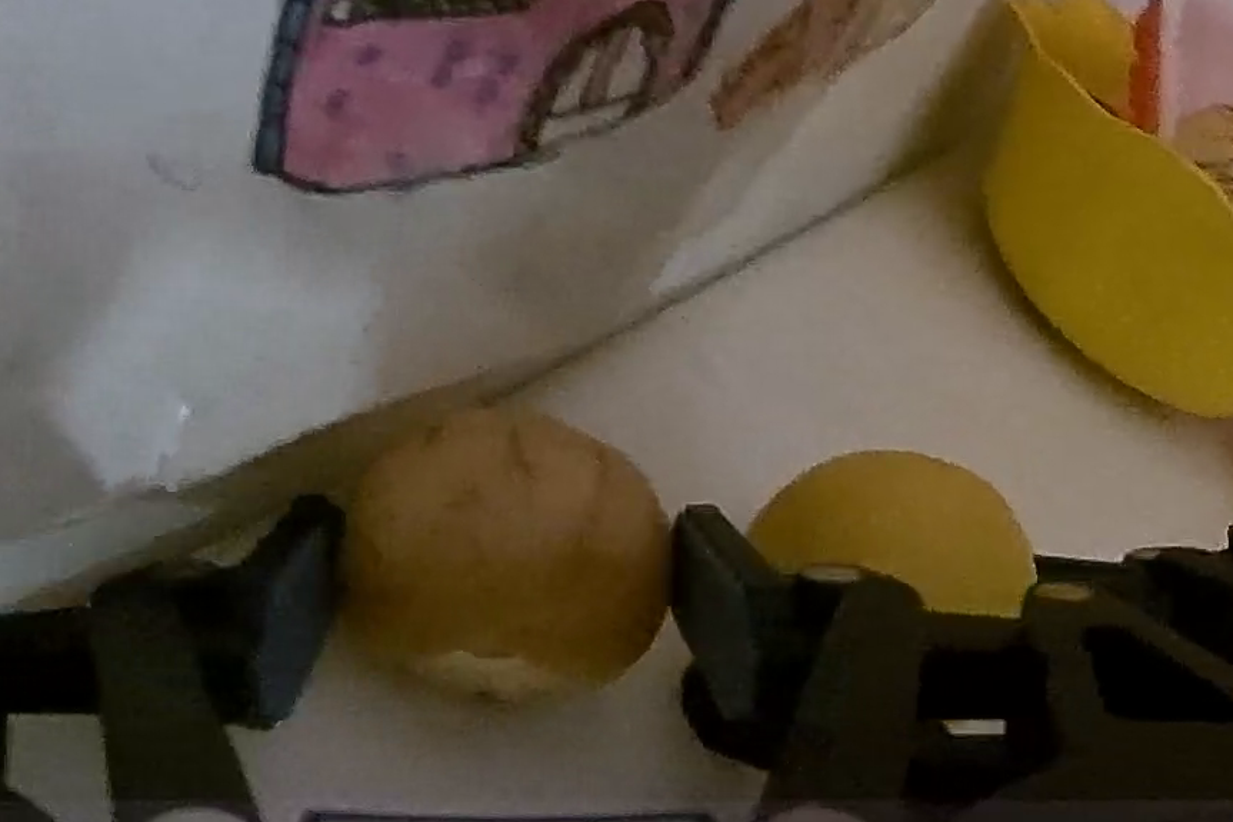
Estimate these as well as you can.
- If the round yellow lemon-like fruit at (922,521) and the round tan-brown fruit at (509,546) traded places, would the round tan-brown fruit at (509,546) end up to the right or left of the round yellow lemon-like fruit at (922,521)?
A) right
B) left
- A)
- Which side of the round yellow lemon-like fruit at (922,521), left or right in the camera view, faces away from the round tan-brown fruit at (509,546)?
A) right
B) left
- A)
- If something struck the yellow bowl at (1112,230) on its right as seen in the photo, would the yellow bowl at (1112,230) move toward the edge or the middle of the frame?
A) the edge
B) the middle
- B)
